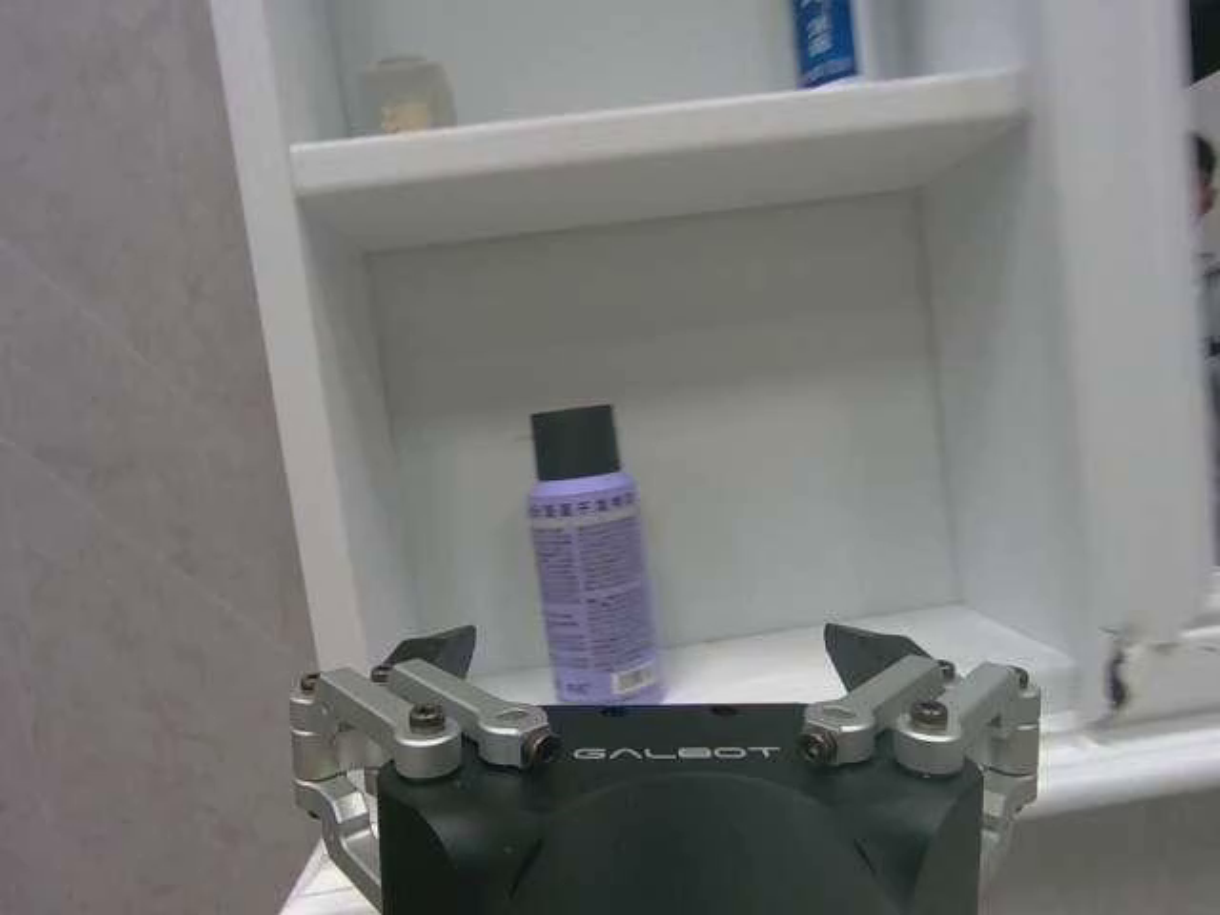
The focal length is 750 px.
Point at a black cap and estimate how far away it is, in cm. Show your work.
Location: (574, 439)
Edges: (570, 408), (579, 476)
Size in pixels = √((579 − 570)² + (476 − 408)²) = 69 px
True size ≈ 2.5 cm
Distance from the camera = focal length × true size ÷ size in pixels = 750 × 2.5 ÷ 69 = 27.2 cm
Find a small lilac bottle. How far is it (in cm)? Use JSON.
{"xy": [582, 500], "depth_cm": 27.3}
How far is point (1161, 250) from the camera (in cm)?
24.2
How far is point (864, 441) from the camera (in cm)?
34.1
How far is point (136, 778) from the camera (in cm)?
34.8
